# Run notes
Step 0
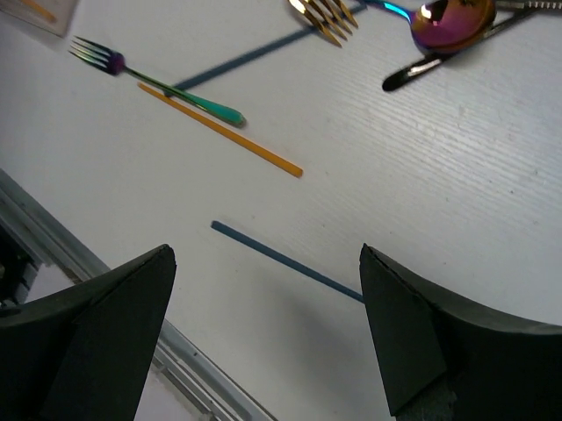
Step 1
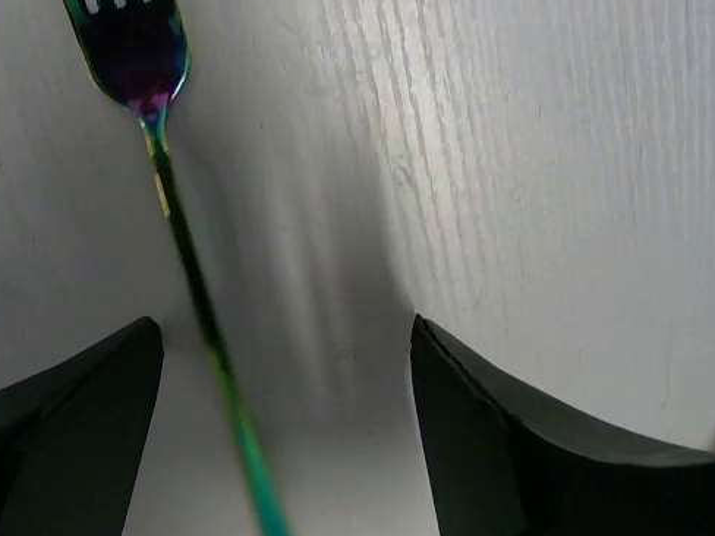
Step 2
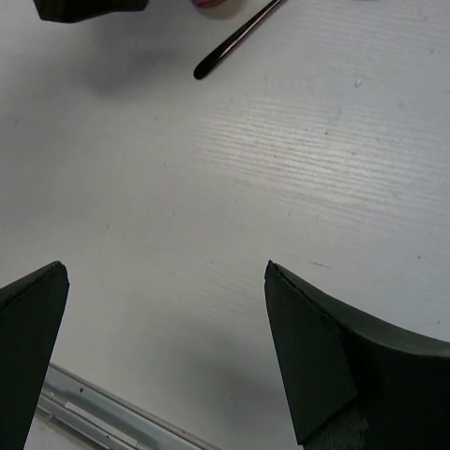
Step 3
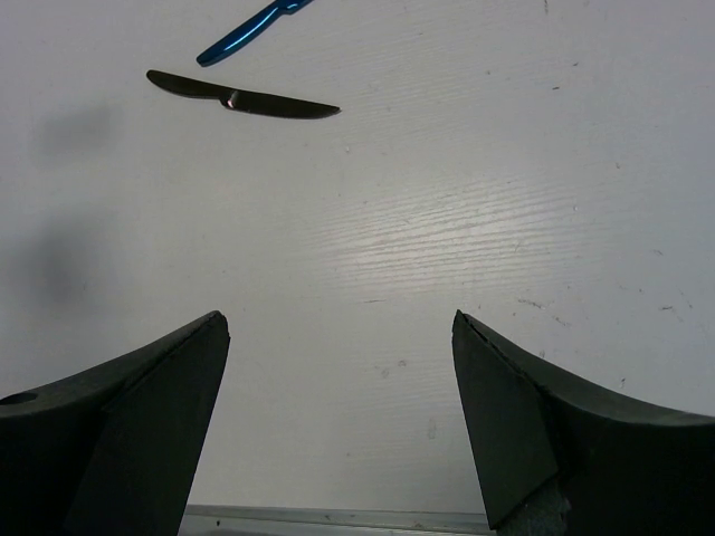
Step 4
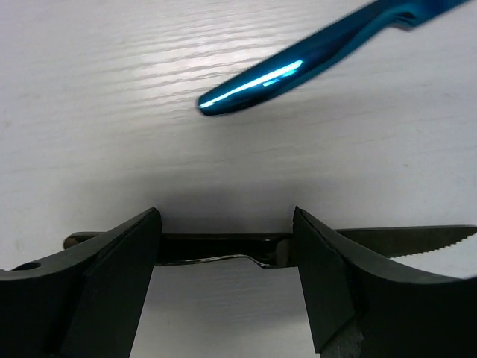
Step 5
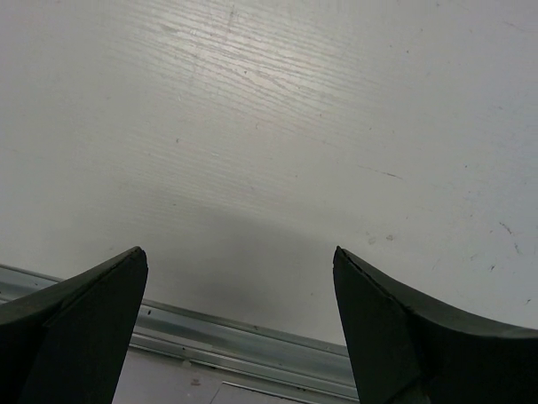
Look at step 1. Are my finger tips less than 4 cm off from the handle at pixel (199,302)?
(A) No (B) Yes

B

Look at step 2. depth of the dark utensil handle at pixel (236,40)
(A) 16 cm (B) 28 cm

B

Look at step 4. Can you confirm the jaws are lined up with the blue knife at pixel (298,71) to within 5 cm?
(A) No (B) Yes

A

